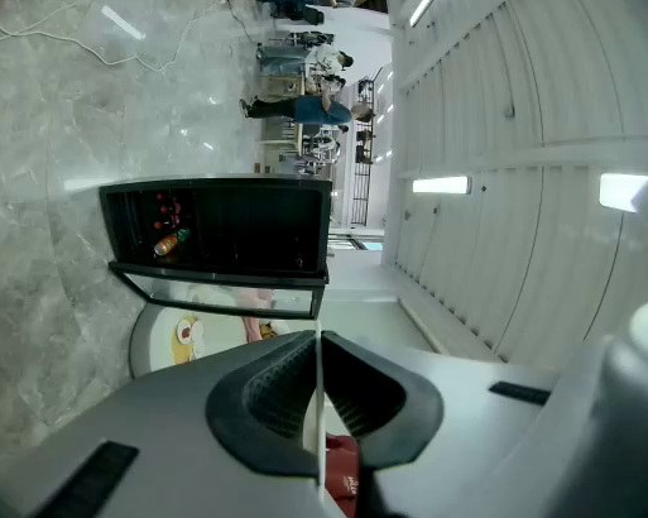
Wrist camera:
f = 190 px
Question: what depth is pixel (444, 210) at
Answer: About 2.5 m

Question: Determine the distance from pixel (412, 244) to pixel (444, 210).
Answer: About 1.0 m

Question: Does pixel (215, 106) appear deeper in the image than pixel (392, 257)? (yes/no)
Answer: No

